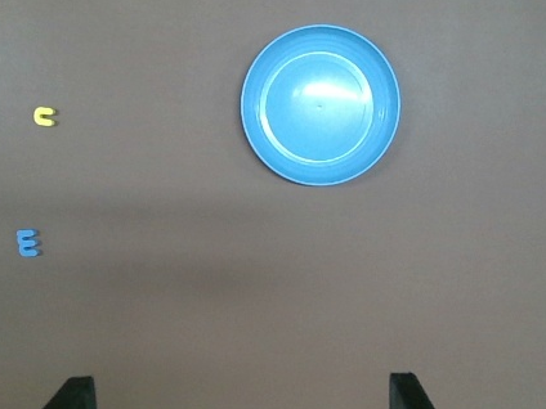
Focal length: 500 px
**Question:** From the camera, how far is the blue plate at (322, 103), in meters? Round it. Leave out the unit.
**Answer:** 0.64

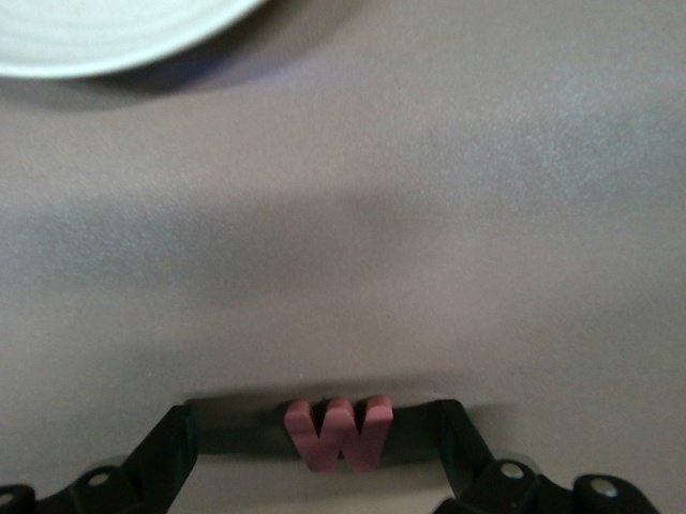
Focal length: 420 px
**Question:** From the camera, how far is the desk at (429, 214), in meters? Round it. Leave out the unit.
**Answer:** 0.13

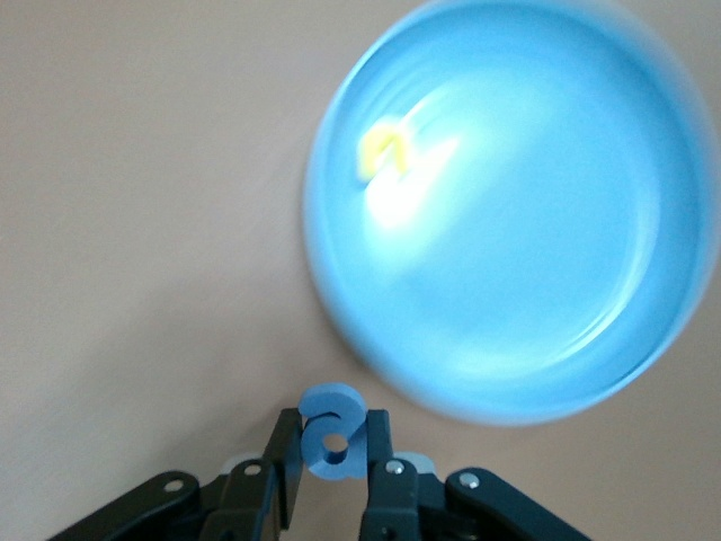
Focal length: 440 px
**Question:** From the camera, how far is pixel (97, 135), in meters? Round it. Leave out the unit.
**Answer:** 0.20

